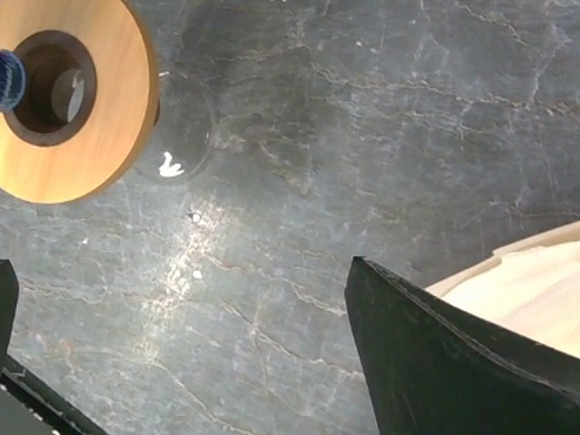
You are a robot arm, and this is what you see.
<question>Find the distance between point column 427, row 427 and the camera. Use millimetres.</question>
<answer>107 millimetres</answer>
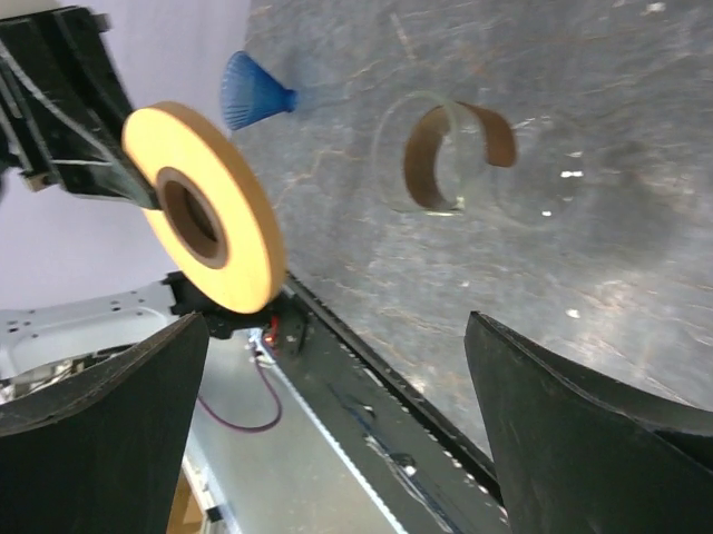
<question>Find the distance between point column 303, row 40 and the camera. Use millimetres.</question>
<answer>617 millimetres</answer>
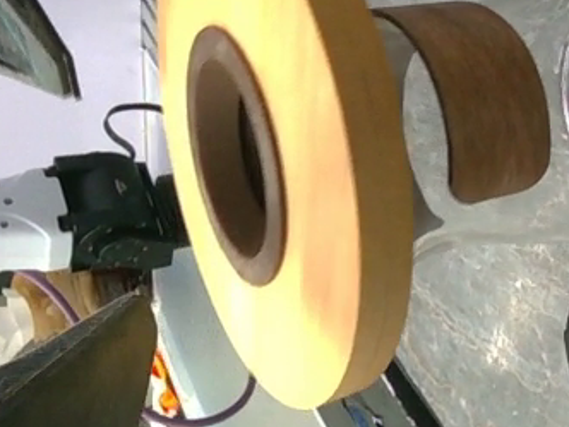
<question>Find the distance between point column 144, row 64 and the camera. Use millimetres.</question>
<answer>879 millimetres</answer>
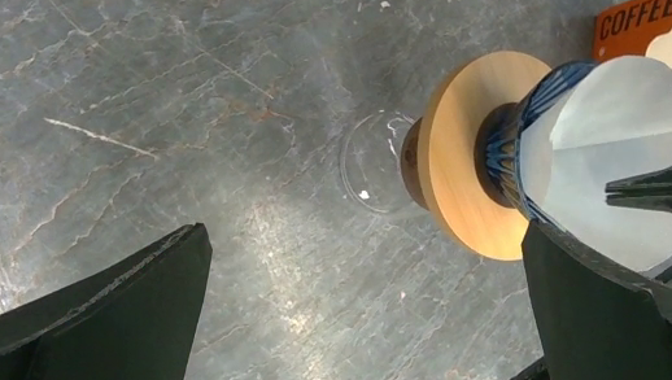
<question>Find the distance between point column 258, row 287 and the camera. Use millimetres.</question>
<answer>407 millimetres</answer>
